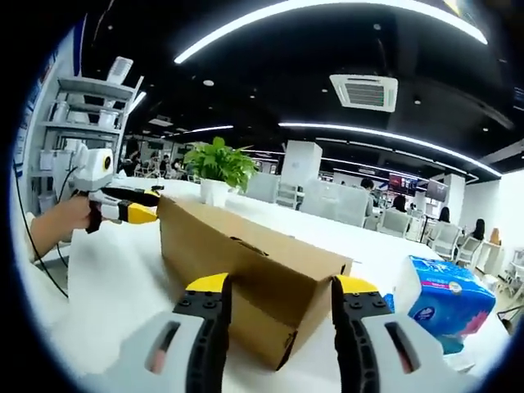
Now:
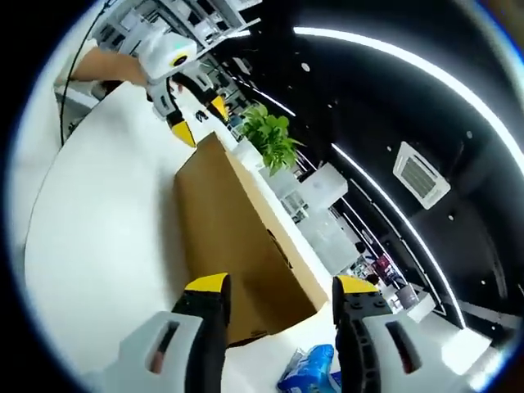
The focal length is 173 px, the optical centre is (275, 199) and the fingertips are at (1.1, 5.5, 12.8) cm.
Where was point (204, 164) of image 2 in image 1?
[170, 226]
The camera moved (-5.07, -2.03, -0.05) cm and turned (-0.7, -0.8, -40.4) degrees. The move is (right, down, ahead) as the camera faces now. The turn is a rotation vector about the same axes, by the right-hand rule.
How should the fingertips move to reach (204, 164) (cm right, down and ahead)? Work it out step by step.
In image 1: (170, 226)
Lens distortion: too large to triangulate
Estimated depth ≈ 24.2 cm
Right of the camera ≈ -10.8 cm
Down from the camera ≈ -5.2 cm
From the fingertips = (right, down, depth) − fingertips = (-10.8, -5.2, 24.2) − (1.1, 5.5, 12.8) = (-11.9, -10.7, 11.4) cm
Would the fingertips close on that exact spot? no
